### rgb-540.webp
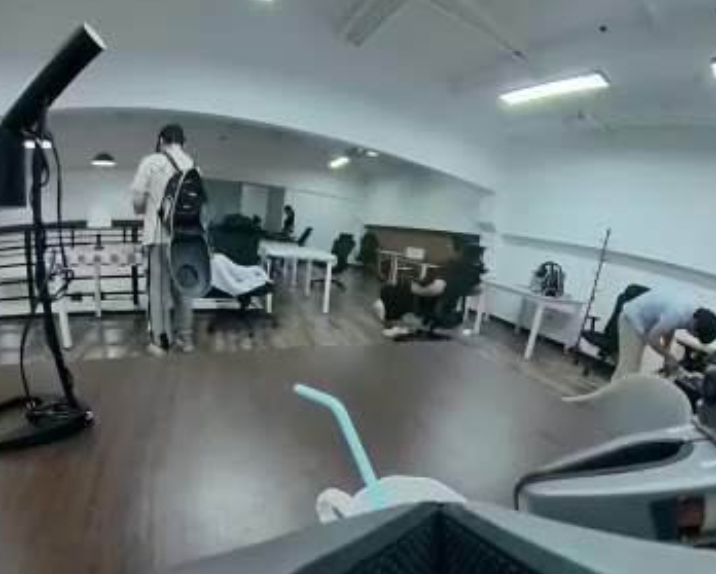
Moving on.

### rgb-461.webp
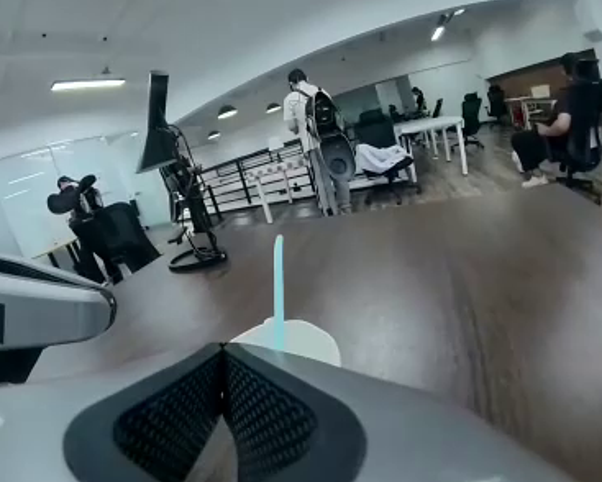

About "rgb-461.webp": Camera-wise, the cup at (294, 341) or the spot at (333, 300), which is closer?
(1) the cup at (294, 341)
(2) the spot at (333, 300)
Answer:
(1)
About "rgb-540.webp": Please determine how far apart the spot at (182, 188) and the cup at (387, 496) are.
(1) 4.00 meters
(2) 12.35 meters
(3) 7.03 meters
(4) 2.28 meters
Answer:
(4)
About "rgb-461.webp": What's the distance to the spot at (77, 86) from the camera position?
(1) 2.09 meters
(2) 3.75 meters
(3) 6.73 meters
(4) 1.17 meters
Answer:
(1)
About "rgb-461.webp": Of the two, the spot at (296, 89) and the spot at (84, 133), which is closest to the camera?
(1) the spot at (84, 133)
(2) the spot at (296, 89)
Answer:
(2)
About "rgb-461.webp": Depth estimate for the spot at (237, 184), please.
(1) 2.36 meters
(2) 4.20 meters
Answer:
(2)
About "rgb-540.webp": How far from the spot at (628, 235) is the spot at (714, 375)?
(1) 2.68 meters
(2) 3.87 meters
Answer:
(2)
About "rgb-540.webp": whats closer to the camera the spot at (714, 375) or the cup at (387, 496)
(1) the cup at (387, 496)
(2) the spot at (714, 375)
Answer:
(2)
